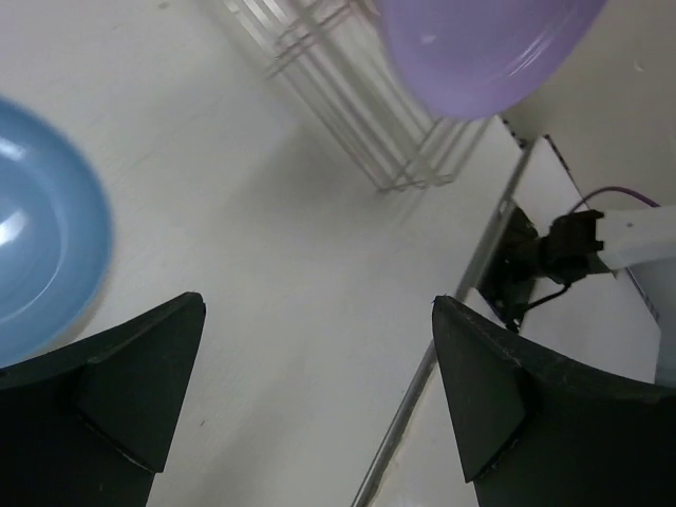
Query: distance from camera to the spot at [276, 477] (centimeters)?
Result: The distance from the camera to the spot at [276, 477] is 38.8 cm.
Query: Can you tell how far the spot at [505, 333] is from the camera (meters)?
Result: Relative to the camera, the spot at [505, 333] sits at a depth of 0.103 m.
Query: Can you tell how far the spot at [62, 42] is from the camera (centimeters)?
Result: Seen from the camera, the spot at [62, 42] lies at a depth of 34.5 cm.
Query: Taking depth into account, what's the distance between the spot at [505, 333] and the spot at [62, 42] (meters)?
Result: distance from the spot at [505, 333] to the spot at [62, 42] is roughly 0.413 m
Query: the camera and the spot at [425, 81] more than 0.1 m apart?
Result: Yes
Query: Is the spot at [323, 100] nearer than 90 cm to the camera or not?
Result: Yes
